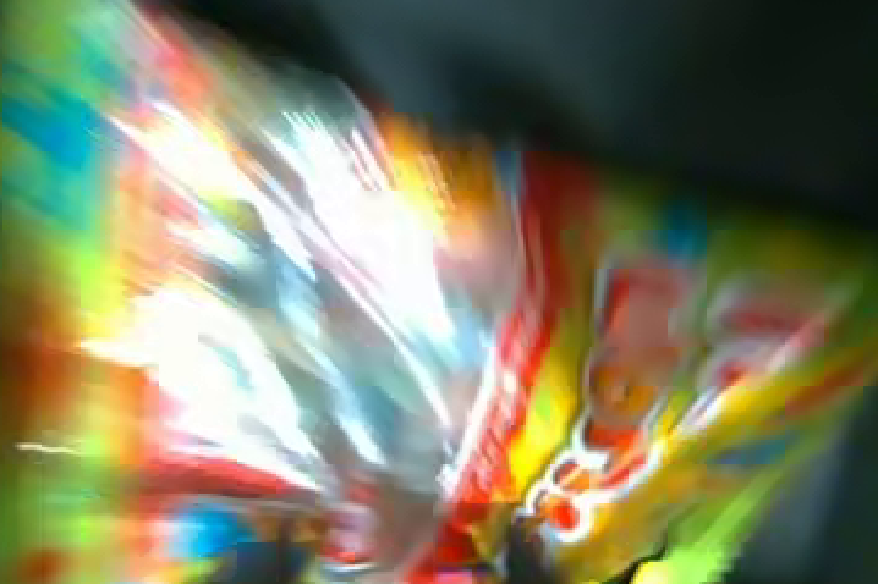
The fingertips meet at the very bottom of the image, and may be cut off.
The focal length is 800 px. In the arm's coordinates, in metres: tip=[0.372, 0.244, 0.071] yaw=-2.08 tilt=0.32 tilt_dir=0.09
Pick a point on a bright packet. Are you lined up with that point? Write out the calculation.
Bright packet: at (419, 328)
Going straight down, the gripper lands at: (442, 415)
Gap right in the picture ≈ -0.005 m
Gap up in the picture ≈ 0.015 m
Picture right, in the arm's axes = (cos(yaw), sin(yaw)) = (cos(-2.08), sin(-2.08)) = (-0.487, -0.873)
Picture up, in the arm's axes = (-sin(yaw), cos(yaw)) = (0.873, -0.487)
Move = gap right * picture right + gap up * picture up = -0.005 * (-0.487, -0.873) + 0.015 * (0.873, -0.487) = (0.016, -0.003) m
New position = tip + move = (0.372, 0.244) + (0.016, -0.003) = (0.388, 0.241) m
Distance to move = sqrt(0.016^2 + (-0.003)^2) = 0.016 m
Lined up (within 0.02 m)? 0.016 < 0.02, so yes
